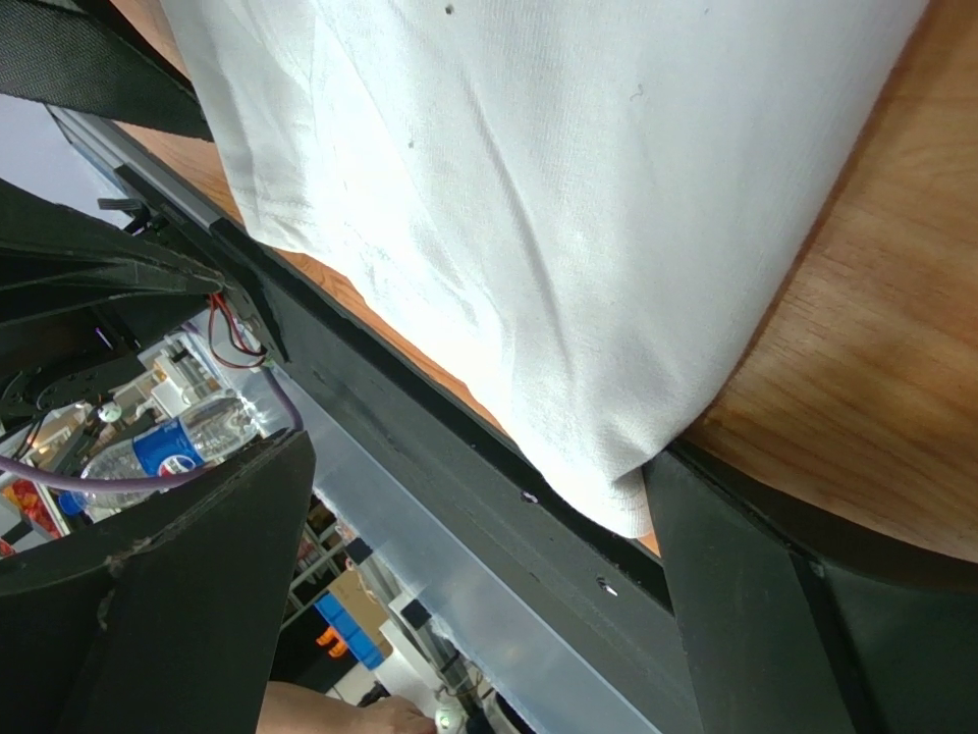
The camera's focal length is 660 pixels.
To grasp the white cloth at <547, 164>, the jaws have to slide right.
